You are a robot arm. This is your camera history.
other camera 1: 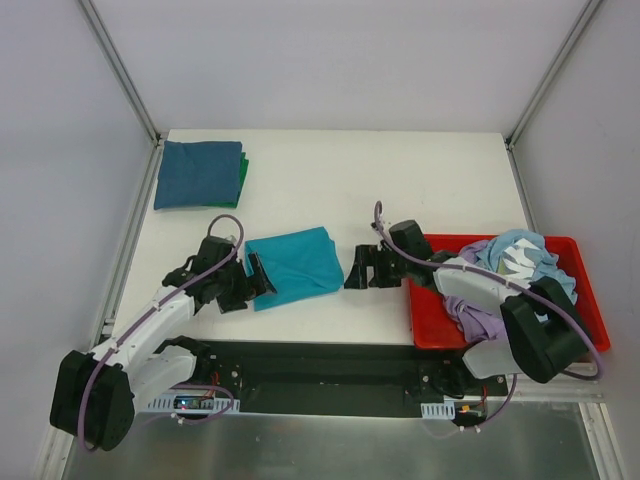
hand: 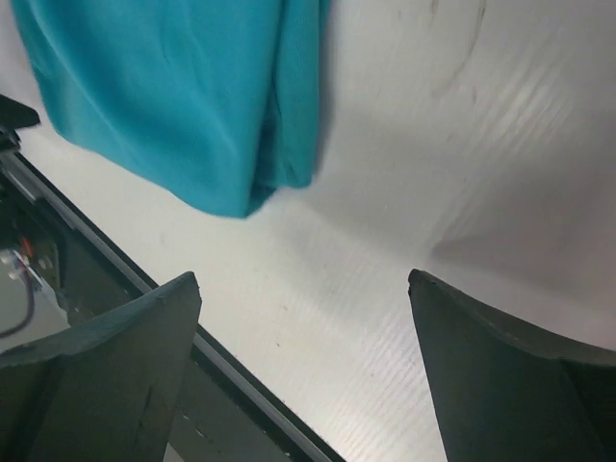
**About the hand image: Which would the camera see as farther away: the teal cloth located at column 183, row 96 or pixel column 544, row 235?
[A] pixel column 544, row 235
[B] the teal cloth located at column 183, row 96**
[B]

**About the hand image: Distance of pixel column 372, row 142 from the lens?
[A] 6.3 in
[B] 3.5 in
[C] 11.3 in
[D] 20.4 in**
[A]

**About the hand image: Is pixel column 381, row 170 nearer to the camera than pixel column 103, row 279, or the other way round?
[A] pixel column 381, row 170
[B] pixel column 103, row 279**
[A]

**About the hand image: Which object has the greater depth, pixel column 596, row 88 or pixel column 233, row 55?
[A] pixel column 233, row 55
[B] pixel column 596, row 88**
[A]

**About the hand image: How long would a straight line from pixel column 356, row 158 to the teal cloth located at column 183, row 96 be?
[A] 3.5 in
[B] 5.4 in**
[A]

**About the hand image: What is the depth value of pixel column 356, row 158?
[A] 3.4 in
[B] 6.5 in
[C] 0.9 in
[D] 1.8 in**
[B]

